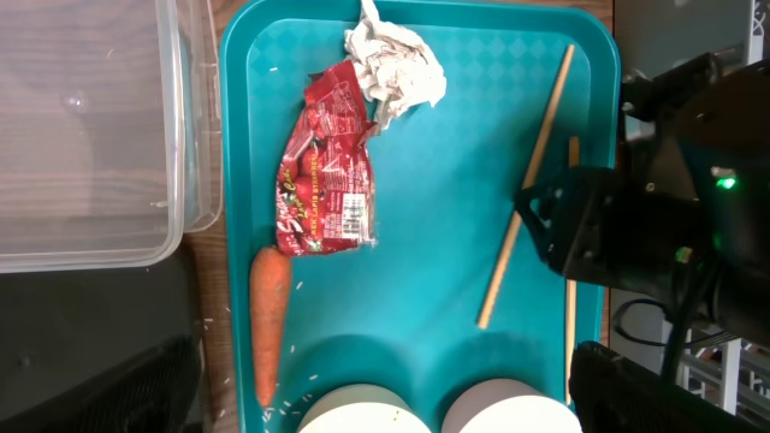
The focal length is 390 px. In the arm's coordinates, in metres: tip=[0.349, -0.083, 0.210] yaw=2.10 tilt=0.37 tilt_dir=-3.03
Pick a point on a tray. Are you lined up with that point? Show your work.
Tray: pixel (380, 331)
Where the gripper would land: (343, 231)
Offset right in the image ≈ 0.032 m
Offset up in the image ≈ -0.088 m
Image right, in the arm's axes = (cos(yaw), sin(yaw)) = (cos(2.10), sin(2.10)) = (-0.505, 0.863)
Image up, in the arm's axes = (-sin(yaw), cos(yaw)) = (-0.863, -0.505)
Move = offset right × image right + offset up × image up = 0.032 × (-0.505, 0.863) + (-0.088) × (-0.863, -0.505) = (0.060, 0.072) m
New position = tip + move = (0.349, -0.083) + (0.060, 0.072) = (0.409, -0.011) m
Length of the move = √(0.060² + 0.072²) = 0.094 m
Lined up (within 0.02 m)? 0.094 ≥ 0.02, so no
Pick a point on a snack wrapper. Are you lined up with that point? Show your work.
Snack wrapper: pixel (325, 185)
Where the gripper would land: (343, 231)
Offset right in the image ≈ -0.013 m
Offset up in the image ≈ 0.033 m
Image right, in the arm's axes = (cos(yaw), sin(yaw)) = (cos(2.10), sin(2.10)) = (-0.505, 0.863)
Image up, in the arm's axes = (-sin(yaw), cos(yaw)) = (-0.863, -0.505)
Move = offset right × image right + offset up × image up = -0.013 × (-0.505, 0.863) + 0.033 × (-0.863, -0.505) = (-0.022, -0.028) m
New position = tip + move = (0.349, -0.083) + (-0.022, -0.028) = (0.327, -0.111) m
Length of the move = √((-0.022)² + (-0.028)²) = 0.036 m
Lined up (within 0.02 m)? 0.036 ≥ 0.02, so no
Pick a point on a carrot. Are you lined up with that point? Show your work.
Carrot: pixel (271, 266)
Where the gripper would land: (343, 231)
Offset right in the image ≈ -0.051 m
Offset up in the image ≈ -0.024 m
Image right, in the arm's axes = (cos(yaw), sin(yaw)) = (cos(2.10), sin(2.10)) = (-0.505, 0.863)
Image up, in the arm's axes = (-sin(yaw), cos(yaw)) = (-0.863, -0.505)
Move = offset right × image right + offset up × image up = -0.051 × (-0.505, 0.863) + (-0.024) × (-0.863, -0.505) = (0.046, -0.032) m
New position = tip + move = (0.349, -0.083) + (0.046, -0.032) = (0.395, -0.115) m
Length of the move = √(0.046² + (-0.032)²) = 0.056 m
Lined up (within 0.02 m)? 0.056 ≥ 0.02, so no
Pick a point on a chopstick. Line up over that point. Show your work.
Chopstick: pixel (542, 143)
Where the gripper would land: (343, 231)
Offset right in the image ≈ 0.163 m
Offset up in the image ≈ 0.068 m
Image right, in the arm's axes = (cos(yaw), sin(yaw)) = (cos(2.10), sin(2.10)) = (-0.505, 0.863)
Image up, in the arm's axes = (-sin(yaw), cos(yaw)) = (-0.863, -0.505)
Move = offset right × image right + offset up × image up = 0.163 × (-0.505, 0.863) + 0.068 × (-0.863, -0.505) = (-0.141, 0.106) m
New position = tip + move = (0.349, -0.083) + (-0.141, 0.106) = (0.208, 0.023) m
Length of the move = √((-0.141)² + 0.106²) = 0.176 m
Already lined up (within 0.02 m)? 0.176 ≥ 0.02, so no
